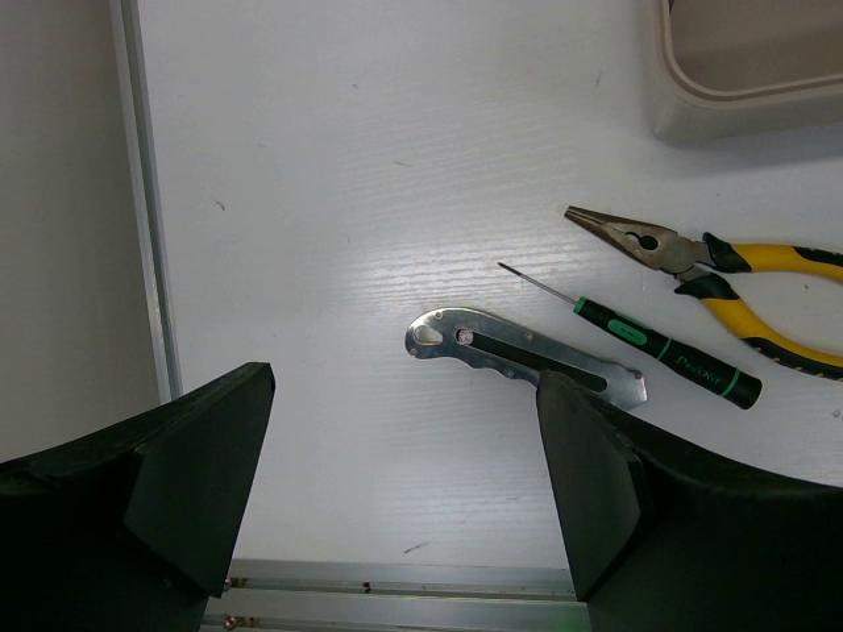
| TCP to the pliers @ [656, 246] along tool axis (inches) | 5 |
| the screwdriver @ [682, 358] left-right relation to gripper | right |
| the screwdriver @ [682, 358] forward distance from tips along the gripper's axis (inches) | 3 |
